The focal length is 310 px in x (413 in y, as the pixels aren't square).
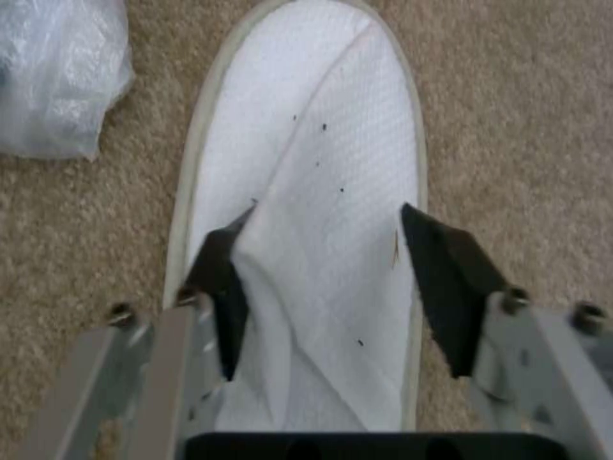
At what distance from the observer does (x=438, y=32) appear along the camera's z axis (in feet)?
0.649

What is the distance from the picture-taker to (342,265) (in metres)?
0.131

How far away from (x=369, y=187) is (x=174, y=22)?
11.8cm

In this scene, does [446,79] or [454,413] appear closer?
[454,413]

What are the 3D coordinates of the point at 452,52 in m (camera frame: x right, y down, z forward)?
(0.092, -0.085, 0.195)

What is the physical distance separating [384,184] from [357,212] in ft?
0.061

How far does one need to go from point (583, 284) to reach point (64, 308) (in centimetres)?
25.1

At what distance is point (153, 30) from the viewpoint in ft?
0.504

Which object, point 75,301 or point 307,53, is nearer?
point 75,301

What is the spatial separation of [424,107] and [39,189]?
0.187m

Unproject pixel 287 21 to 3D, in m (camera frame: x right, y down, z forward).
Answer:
(-0.010, -0.080, 0.157)

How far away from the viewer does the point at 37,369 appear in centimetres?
10.7

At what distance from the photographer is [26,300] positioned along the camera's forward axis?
112 millimetres

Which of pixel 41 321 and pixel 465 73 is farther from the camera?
pixel 465 73

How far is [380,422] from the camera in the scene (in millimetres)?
123

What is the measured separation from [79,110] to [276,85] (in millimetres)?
79

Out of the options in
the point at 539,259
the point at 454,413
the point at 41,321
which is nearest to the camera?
the point at 41,321

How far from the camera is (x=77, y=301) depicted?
0.115 meters

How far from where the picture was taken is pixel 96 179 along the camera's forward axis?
0.129 m

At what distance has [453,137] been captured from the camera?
6.91 inches

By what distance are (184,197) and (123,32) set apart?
0.172 ft

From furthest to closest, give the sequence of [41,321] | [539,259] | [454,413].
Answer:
1. [539,259]
2. [454,413]
3. [41,321]

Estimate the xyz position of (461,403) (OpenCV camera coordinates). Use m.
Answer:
(0.069, 0.058, 0.136)
